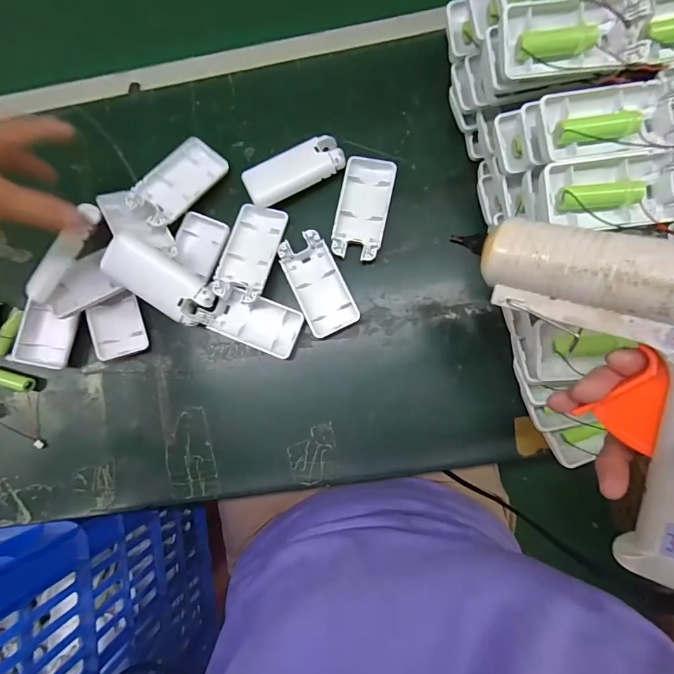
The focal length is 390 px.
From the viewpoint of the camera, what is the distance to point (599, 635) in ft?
0.70

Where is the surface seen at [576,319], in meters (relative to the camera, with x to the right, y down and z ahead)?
(0.120, -0.009, 0.197)

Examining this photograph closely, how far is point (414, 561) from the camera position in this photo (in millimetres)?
268

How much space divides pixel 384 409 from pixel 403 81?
1.027ft

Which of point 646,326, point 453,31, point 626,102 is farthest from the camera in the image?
point 453,31

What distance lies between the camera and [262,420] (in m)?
0.36

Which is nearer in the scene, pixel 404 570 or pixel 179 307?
pixel 404 570

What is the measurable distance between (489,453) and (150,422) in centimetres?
31.0

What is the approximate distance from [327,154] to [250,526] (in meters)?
0.43

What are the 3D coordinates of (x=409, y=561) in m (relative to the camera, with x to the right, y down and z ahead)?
(0.050, 0.153, 0.269)

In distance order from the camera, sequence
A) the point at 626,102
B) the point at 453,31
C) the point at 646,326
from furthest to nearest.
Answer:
1. the point at 453,31
2. the point at 626,102
3. the point at 646,326

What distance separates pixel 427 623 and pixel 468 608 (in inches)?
0.99

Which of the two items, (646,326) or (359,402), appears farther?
(359,402)

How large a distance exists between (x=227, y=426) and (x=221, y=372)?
0.165 feet

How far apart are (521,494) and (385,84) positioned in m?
0.51

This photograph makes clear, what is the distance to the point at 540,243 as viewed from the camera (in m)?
0.20

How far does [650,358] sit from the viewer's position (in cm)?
18.9

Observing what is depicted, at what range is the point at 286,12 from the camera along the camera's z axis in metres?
0.54

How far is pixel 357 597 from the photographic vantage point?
242 mm

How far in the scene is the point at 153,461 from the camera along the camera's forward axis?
1.197 ft

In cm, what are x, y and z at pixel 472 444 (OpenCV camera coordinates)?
(12.0, 9.5, 34.9)

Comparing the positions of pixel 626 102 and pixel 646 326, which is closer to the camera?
pixel 646 326

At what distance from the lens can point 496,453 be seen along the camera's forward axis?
0.34 meters
